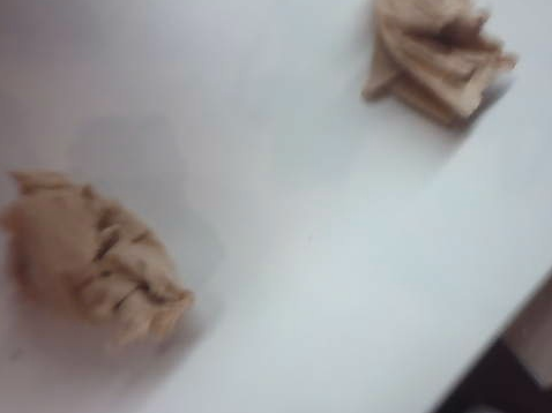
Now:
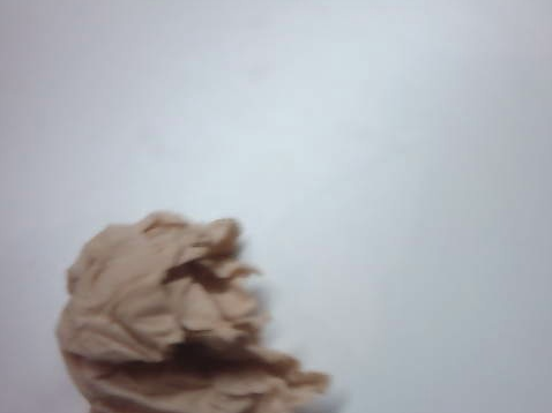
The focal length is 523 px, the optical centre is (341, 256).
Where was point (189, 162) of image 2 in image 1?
out of view
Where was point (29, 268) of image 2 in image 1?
out of view
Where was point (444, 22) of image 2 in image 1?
out of view
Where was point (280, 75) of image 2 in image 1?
out of view
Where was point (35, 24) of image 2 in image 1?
out of view
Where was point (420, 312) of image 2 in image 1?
out of view
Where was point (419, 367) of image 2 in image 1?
out of view
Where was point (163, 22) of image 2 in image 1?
out of view
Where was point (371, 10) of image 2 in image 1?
out of view
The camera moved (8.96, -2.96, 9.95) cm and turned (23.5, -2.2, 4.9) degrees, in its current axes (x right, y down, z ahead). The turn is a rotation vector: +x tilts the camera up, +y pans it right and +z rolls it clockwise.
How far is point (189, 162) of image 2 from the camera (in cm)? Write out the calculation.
In image 1: out of view, so can't triangulate
Estimated depth ≈ 19.0 cm
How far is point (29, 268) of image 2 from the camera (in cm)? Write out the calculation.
In image 1: out of view, so can't triangulate
Estimated depth ≈ 16.5 cm
